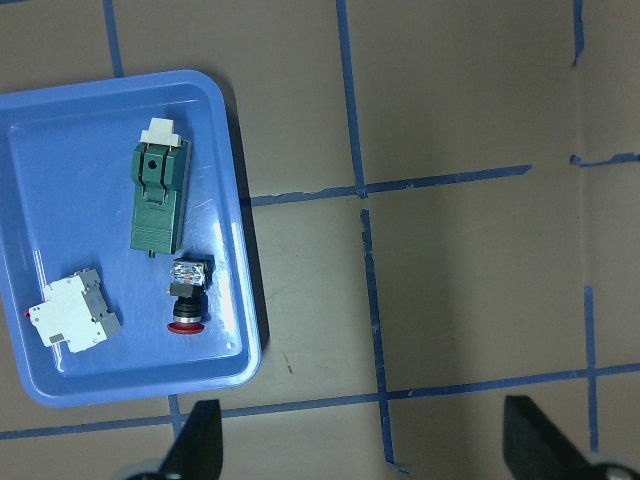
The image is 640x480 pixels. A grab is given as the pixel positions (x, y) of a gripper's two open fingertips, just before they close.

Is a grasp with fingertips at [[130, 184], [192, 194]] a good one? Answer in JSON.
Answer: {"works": true}

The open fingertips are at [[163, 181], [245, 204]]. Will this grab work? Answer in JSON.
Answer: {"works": false, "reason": "finger_hits_object"}

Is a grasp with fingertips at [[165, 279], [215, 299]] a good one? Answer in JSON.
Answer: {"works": true}

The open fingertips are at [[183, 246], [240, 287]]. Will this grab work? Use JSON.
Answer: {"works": false, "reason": "slips"}

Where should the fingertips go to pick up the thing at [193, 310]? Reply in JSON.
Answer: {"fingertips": [[163, 290], [216, 295]]}

